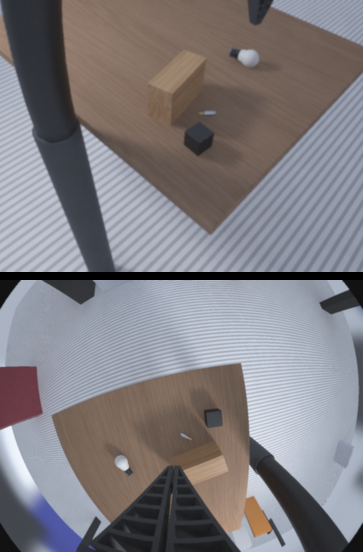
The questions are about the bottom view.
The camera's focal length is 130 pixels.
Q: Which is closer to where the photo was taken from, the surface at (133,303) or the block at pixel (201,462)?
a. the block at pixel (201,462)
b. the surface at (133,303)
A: a. the block at pixel (201,462)
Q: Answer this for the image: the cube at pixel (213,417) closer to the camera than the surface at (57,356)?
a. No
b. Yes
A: b. Yes
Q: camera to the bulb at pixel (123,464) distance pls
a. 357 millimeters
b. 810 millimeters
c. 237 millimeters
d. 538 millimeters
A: a. 357 millimeters
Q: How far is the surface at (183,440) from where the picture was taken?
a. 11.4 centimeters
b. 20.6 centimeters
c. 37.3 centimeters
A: c. 37.3 centimeters
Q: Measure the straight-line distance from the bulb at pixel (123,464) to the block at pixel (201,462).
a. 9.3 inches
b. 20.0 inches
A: a. 9.3 inches
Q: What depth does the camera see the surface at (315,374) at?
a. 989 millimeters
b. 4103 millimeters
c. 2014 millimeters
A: a. 989 millimeters
